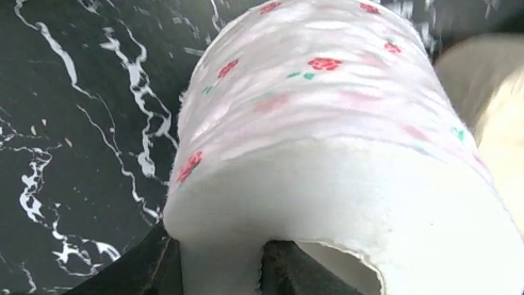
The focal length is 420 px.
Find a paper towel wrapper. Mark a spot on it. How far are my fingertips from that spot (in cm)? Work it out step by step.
Where the fingertips would meet: pixel (224, 215), depth ≈ 14.9 cm
Paper towel wrapper: pixel (324, 137), depth ≈ 9.1 cm
Forward = object depth − fingertip depth = 9.1 − 14.9 = -5.8 cm
Right of the fingertips ≈ 2.2 cm
Down from the fingertips ≈ -2.4 cm
Distance = √(forward² + right² + down²) = √((-5.8)² + 2.2² + (-2.4)²) = 6.7 cm
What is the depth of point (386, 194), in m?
0.096
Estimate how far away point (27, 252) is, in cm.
36.5
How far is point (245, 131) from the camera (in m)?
0.103
